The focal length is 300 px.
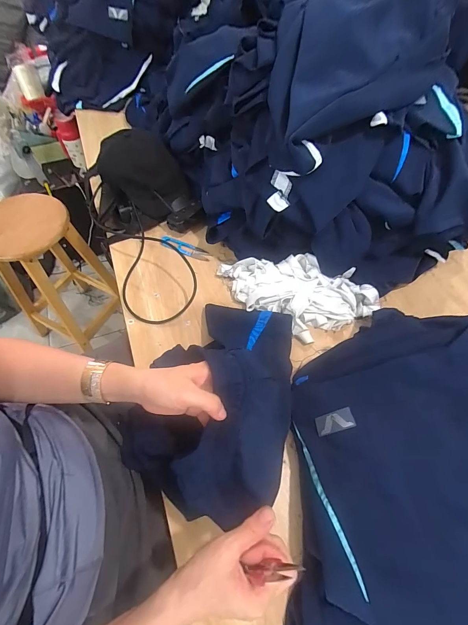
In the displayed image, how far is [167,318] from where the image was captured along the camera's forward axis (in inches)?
21.65

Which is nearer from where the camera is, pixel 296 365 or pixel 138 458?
pixel 138 458

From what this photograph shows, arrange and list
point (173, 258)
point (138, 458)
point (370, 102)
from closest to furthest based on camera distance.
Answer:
point (138, 458) < point (370, 102) < point (173, 258)

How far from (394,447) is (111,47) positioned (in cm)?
122.4

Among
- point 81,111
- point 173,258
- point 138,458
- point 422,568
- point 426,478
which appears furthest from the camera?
point 81,111

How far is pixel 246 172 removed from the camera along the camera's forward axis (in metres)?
0.50

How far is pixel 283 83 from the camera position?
0.47 m

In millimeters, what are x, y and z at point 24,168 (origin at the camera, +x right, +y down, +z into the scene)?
(-854, -581, 1164)

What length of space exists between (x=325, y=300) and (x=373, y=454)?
0.27 m

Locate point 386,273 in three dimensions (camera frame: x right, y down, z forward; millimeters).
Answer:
(296, -75, 606)

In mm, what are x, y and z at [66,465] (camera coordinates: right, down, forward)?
(-198, 180, 330)

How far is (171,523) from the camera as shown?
15.45 inches

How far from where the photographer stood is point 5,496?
0.662 ft

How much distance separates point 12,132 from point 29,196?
0.38m

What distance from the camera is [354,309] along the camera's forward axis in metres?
0.57

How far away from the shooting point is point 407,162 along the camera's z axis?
493 mm

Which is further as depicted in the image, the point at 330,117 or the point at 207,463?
the point at 330,117

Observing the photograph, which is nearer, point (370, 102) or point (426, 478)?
point (426, 478)

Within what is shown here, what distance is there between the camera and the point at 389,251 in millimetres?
566

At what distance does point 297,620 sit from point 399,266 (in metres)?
0.57

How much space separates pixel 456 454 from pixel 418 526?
3.36 inches

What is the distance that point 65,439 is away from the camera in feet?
1.16

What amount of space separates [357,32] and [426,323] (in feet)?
1.37
